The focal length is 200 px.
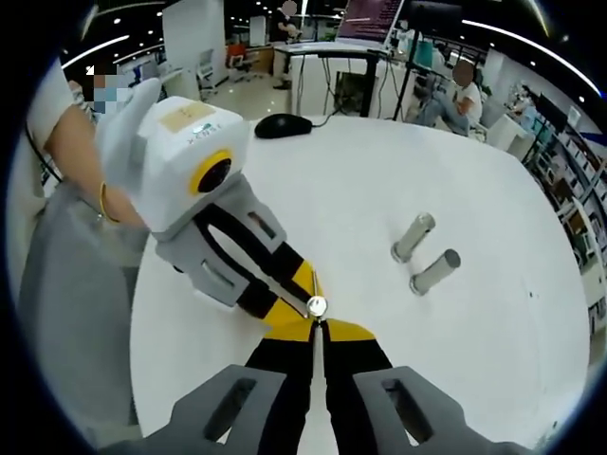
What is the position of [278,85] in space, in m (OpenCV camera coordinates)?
(-0.591, -2.490, 2.731)

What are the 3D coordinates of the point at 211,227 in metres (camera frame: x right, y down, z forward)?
(-0.124, -0.005, 0.226)

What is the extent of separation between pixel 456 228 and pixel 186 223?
1.044 feet

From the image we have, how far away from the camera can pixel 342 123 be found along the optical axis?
15.30 inches

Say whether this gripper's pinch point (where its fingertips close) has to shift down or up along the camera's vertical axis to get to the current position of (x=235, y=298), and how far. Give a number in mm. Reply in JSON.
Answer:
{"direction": "up", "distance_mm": 19}

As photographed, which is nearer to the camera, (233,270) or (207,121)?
(207,121)

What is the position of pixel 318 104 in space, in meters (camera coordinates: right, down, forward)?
(0.046, -1.139, 1.545)

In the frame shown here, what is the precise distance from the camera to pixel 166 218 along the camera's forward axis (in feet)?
0.255

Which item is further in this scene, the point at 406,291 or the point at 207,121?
the point at 406,291

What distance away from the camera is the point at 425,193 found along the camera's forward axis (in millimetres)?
276

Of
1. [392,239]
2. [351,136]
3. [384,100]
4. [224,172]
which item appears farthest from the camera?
[384,100]

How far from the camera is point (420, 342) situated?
6.19 inches

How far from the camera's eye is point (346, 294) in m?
0.188

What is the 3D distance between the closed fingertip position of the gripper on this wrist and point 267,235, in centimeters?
7.3

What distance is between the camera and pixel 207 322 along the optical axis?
163 millimetres

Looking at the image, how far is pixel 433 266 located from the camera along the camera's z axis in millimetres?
158

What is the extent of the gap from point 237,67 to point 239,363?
497.0 cm

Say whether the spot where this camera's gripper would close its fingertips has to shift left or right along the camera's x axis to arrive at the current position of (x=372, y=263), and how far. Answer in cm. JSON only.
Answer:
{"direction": "right", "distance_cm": 5.9}

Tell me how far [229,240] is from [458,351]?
0.290 metres

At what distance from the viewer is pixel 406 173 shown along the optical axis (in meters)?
0.300

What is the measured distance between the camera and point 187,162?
0.063 metres

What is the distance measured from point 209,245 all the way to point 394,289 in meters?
0.176

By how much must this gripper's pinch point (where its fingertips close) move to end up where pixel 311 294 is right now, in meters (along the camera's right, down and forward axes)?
(-0.005, -0.014, 0.023)

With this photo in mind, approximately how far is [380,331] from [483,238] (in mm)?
230

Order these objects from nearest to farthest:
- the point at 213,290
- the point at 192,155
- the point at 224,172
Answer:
the point at 192,155 < the point at 224,172 < the point at 213,290

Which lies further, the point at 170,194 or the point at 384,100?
the point at 384,100

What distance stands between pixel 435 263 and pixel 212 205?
18.8 centimetres
